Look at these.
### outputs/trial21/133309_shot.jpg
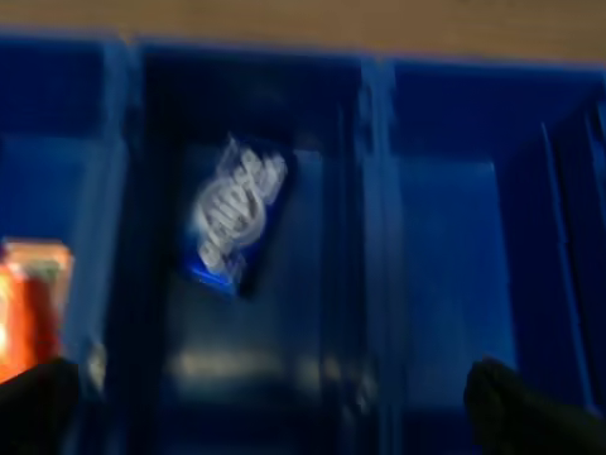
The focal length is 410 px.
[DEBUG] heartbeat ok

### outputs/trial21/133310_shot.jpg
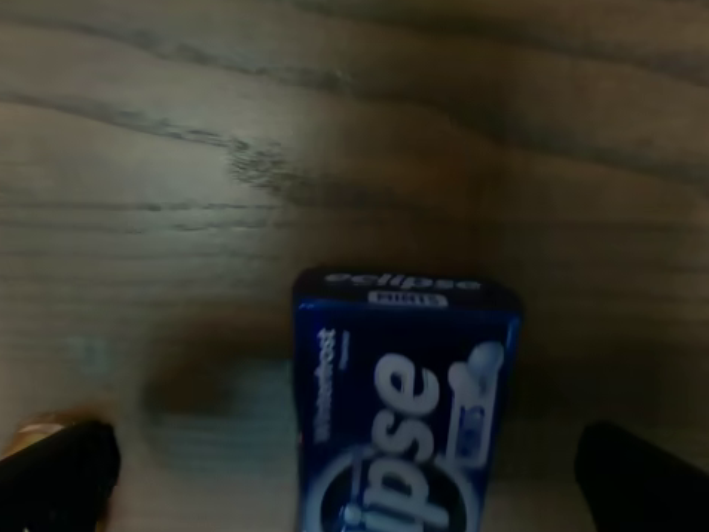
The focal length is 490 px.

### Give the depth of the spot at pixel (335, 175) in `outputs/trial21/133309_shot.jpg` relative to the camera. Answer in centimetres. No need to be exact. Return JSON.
{"answer_cm": 21}

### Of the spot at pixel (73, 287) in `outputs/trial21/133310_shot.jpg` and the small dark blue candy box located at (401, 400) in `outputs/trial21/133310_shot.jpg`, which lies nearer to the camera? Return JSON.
{"answer": "small dark blue candy box located at (401, 400) in `outputs/trial21/133310_shot.jpg`"}

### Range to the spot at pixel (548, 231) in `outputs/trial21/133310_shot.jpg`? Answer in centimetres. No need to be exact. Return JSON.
{"answer_cm": 10}

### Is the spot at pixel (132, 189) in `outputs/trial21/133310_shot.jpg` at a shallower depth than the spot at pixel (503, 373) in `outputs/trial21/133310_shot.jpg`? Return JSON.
{"answer": false}

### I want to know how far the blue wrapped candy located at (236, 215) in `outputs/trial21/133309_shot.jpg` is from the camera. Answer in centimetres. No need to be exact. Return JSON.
{"answer_cm": 20}

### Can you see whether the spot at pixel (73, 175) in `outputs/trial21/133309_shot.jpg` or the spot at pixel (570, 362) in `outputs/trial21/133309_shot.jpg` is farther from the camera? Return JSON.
{"answer": "spot at pixel (73, 175) in `outputs/trial21/133309_shot.jpg`"}

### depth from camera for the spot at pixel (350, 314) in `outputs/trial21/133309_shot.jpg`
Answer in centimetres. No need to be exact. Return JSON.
{"answer_cm": 17}

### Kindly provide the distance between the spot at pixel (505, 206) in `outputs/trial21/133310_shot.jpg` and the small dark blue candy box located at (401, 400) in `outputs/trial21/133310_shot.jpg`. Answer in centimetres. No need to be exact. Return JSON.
{"answer_cm": 5}

